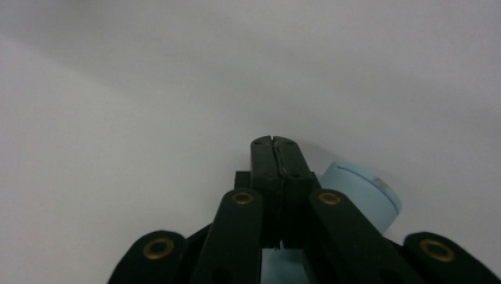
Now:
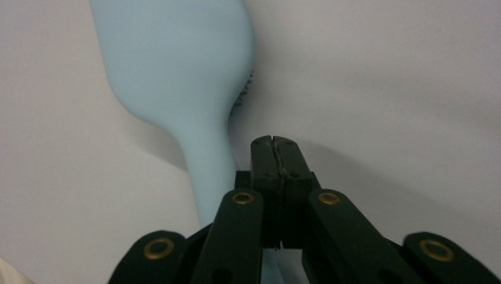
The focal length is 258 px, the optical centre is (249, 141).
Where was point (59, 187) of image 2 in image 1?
out of view
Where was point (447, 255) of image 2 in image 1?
on the gripper
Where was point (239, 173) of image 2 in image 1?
on the gripper
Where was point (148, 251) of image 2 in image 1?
on the gripper
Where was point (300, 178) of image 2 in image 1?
on the gripper
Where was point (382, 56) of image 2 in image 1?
out of view
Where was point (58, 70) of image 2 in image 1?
out of view
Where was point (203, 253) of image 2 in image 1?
on the gripper
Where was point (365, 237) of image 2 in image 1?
on the gripper
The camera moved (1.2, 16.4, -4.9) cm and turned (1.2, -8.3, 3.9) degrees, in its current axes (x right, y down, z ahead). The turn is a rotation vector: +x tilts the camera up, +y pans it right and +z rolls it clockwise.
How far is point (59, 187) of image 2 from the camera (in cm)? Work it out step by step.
Match in image 1: out of view, so can't triangulate
Estimated depth ≈ 14.7 cm
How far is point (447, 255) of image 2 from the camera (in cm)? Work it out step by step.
Match in image 1: it moves with the camera, so can't triangulate
Estimated depth ≈ 5.4 cm
